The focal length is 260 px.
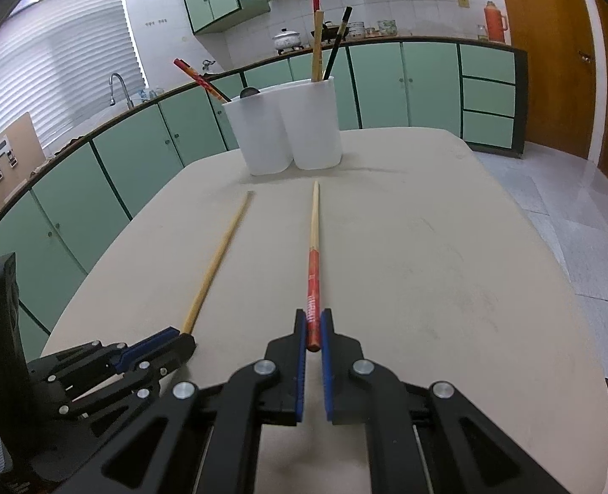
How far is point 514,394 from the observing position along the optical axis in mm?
91

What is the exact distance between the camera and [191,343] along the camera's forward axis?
0.166 metres

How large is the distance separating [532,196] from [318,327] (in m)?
1.463

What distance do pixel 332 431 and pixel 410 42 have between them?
71.17 inches

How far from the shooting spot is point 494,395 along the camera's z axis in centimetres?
9.6

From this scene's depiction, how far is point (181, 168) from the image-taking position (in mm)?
1513

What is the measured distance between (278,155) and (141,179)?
135.9 cm

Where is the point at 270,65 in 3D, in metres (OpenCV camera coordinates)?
(-0.270, -1.416, 1.644)

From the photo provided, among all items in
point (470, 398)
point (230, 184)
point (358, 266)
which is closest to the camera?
point (470, 398)

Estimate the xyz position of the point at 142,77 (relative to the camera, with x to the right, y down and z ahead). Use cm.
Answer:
(-134.8, -140.5, 147.6)

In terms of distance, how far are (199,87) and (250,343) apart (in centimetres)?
192.7

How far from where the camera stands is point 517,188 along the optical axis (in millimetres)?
1010

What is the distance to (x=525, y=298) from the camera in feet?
0.433

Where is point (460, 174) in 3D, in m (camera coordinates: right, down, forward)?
(0.191, -0.091, 0.268)

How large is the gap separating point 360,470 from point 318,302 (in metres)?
0.097

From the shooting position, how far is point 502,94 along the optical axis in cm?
102.9

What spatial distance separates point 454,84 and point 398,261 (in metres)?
1.656

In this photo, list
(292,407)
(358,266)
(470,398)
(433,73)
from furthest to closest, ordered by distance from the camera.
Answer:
1. (433,73)
2. (358,266)
3. (470,398)
4. (292,407)

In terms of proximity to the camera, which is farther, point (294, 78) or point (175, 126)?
point (294, 78)

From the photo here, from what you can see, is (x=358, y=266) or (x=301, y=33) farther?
(x=301, y=33)

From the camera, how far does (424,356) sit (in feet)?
0.426

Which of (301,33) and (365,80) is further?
(301,33)

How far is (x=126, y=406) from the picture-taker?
0.080m
